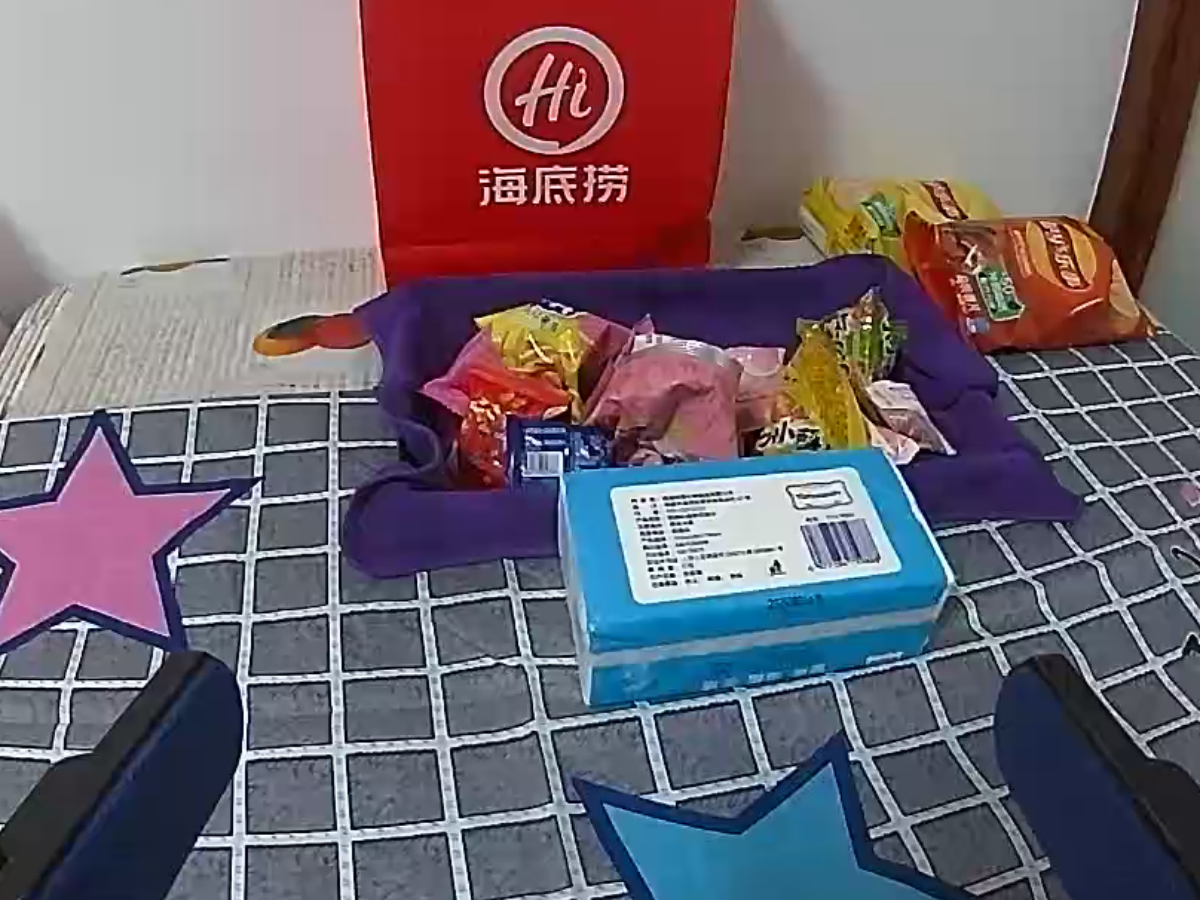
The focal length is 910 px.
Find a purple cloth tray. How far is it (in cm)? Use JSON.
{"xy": [407, 525], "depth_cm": 41.3}
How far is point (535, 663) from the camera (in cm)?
38.5
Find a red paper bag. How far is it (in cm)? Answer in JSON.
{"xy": [547, 36], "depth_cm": 50.7}
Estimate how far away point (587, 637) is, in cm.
34.2
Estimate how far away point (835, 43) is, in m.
0.678
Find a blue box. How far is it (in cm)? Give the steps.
Location: (770, 565)
Edge pixels: (739, 461), (773, 680)
Apparent size = √((773 - 739)² + (680 - 461)²) = 222 px
True size ≈ 9.7 cm
Distance from the camera = focal length × true size / apparent size = 910 × 9.7 / 222 = 39.8 cm
